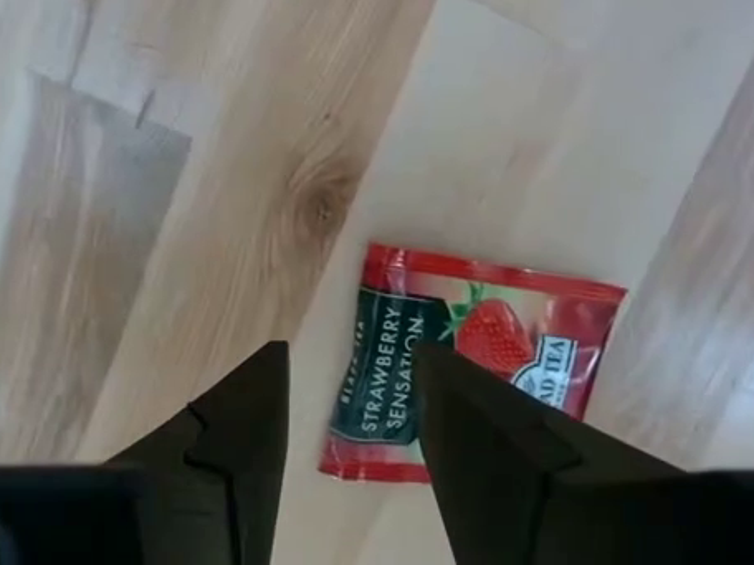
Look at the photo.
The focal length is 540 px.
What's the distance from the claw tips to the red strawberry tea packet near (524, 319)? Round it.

Approximately 6 cm

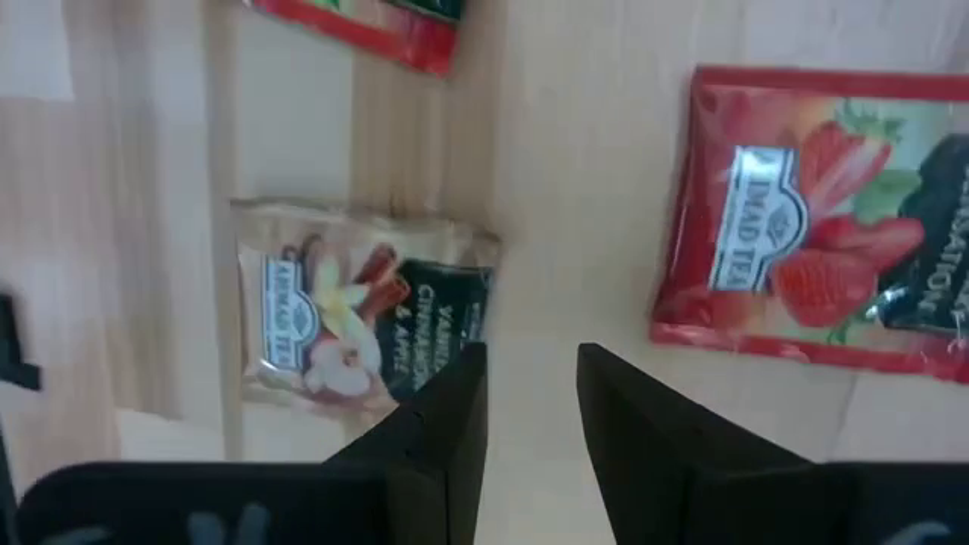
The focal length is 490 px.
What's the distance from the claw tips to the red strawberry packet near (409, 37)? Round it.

Approximately 8 cm

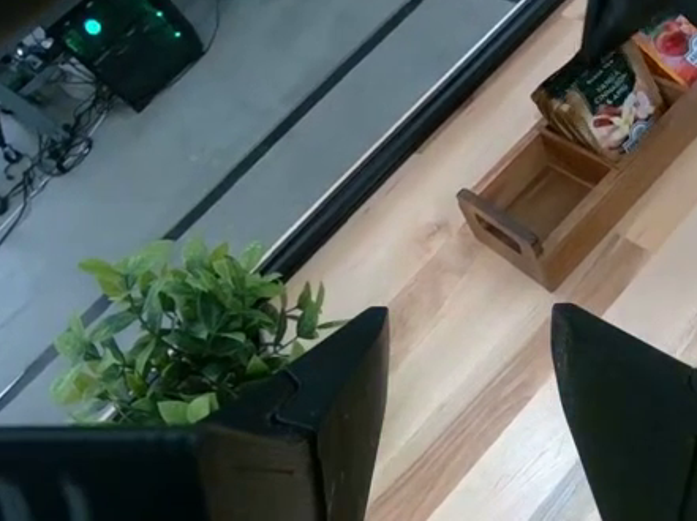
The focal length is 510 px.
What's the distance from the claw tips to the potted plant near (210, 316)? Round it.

Approximately 23 cm

